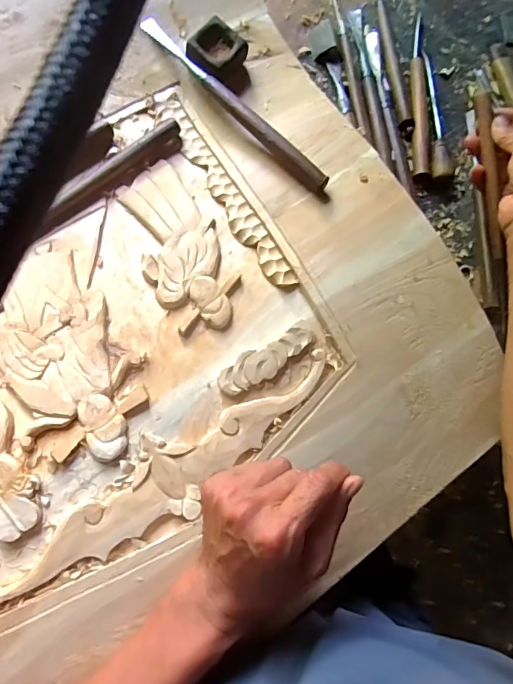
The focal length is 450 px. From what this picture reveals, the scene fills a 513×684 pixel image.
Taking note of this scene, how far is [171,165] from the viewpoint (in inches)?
17.75

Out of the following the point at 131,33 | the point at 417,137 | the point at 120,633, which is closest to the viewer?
the point at 120,633

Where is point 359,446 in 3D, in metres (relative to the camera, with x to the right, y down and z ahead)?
(0.091, 0.093, 0.402)

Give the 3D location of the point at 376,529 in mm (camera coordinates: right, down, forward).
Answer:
(108, 168, 408)

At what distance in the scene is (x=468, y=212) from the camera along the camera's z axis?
0.533m

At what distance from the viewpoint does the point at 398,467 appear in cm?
41.4

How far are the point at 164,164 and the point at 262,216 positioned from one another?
0.116m

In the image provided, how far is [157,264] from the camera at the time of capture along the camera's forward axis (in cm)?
40.8

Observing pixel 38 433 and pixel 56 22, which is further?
pixel 56 22

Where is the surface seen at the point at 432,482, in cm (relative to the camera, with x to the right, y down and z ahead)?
(16.6, 13.3, 42.9)

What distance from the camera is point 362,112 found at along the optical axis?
0.530m

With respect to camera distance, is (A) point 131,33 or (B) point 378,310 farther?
(A) point 131,33

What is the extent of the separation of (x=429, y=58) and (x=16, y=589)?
706 millimetres

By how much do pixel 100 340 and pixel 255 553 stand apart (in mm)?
212

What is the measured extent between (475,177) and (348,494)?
1.178 feet

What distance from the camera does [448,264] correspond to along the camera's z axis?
17.12 inches

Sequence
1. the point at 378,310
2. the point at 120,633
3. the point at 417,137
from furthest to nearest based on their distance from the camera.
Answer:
the point at 417,137 → the point at 378,310 → the point at 120,633

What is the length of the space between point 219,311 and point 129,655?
0.268 meters

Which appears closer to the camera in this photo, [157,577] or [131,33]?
[157,577]

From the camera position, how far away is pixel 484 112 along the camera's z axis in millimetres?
474

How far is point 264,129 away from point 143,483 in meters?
0.341

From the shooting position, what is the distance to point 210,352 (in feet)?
1.301

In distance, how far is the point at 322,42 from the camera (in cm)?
53.7
